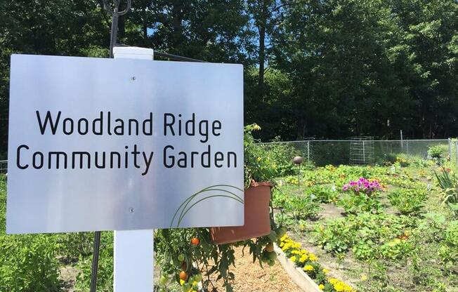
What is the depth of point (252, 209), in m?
1.390
